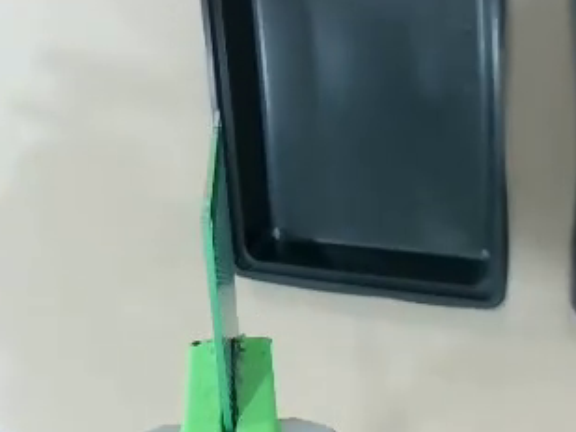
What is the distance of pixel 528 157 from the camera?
289 mm

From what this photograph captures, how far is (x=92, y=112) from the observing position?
394 millimetres

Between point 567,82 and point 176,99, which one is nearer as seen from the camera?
point 567,82

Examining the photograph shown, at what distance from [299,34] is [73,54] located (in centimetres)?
15.2

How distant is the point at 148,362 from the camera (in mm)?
441

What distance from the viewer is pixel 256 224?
0.347 meters

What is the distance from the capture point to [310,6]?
0.310 meters

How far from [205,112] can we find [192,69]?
0.95 inches

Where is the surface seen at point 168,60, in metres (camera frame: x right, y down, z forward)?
(-0.065, -0.085, 0.358)

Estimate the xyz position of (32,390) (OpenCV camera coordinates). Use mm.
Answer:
(-210, 144, 518)

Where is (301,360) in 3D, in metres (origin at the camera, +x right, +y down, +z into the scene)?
(0.008, 0.083, 0.382)

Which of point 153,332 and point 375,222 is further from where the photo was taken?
point 153,332

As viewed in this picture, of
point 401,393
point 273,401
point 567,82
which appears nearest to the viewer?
point 273,401

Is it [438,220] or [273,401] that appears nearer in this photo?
[273,401]

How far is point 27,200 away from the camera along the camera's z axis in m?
0.445

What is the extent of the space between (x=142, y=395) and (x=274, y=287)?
0.498ft

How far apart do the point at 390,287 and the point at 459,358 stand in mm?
62

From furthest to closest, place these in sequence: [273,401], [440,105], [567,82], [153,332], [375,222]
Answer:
[153,332], [375,222], [440,105], [567,82], [273,401]

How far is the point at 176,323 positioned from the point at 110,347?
6.8cm

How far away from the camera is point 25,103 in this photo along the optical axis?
418mm

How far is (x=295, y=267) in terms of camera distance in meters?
0.333

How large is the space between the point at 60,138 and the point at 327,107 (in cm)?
18.7

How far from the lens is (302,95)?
12.89 inches
